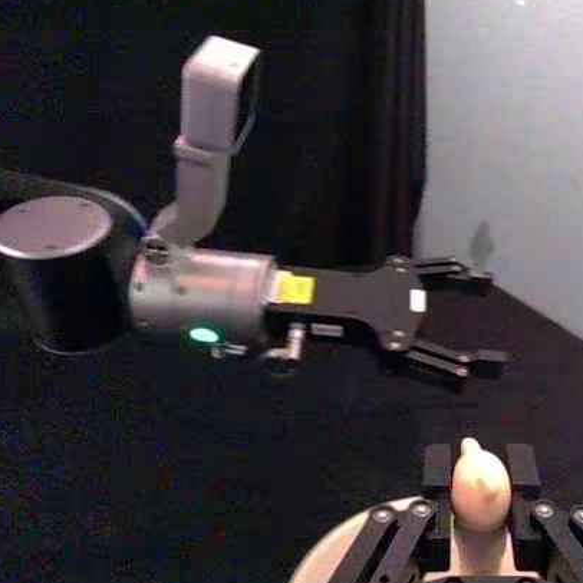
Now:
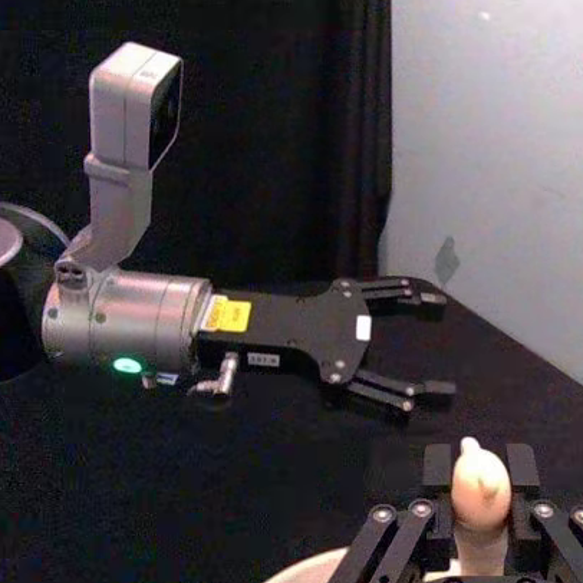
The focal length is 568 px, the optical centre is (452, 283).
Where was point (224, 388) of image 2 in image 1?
[293, 355]
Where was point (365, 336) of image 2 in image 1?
[419, 308]
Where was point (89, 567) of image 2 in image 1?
[171, 516]
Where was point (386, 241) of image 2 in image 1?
[422, 226]
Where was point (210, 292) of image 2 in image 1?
[275, 267]
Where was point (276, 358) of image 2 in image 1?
[338, 328]
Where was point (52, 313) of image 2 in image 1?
[139, 287]
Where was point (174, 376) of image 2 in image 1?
[242, 347]
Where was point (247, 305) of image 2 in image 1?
[310, 279]
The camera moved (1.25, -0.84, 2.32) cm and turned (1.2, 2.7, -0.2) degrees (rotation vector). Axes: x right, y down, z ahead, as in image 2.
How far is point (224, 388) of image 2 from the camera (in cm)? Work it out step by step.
Match in image 1: (293, 355)
Lens distortion: small
Without the rotation = (293, 355) rotated by (-1.2, -2.7, 0.2) degrees = (263, 368)
Parallax in x = 263 − 224 = 39 px
Pixels from centre = 263 − 452 = -189 px
Depth = (focal length × move right − pixels from centre × move ahead) ÷ parallax = (568 × 1.25 − (-189) × 2.32) ÷ 39 = (710 − (-438.48)) ÷ 39 = 1148.48 ÷ 39 = 29.4 cm
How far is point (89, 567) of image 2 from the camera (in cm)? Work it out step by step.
Match in image 1: (171, 516)
Lens distortion: small
Without the rotation = (171, 516) rotated by (-1.2, -2.7, 0.2) degrees = (133, 535)
Parallax in x = 133 − 89 = 44 px
Pixels from centre = 133 − 452 = -319 px
Depth = (focal length × move right − pixels from centre × move ahead) ÷ parallax = (568 × 1.25 − (-319) × 2.32) ÷ 44 = (710 − (-740.08)) ÷ 44 = 1450.08 ÷ 44 = 33.0 cm
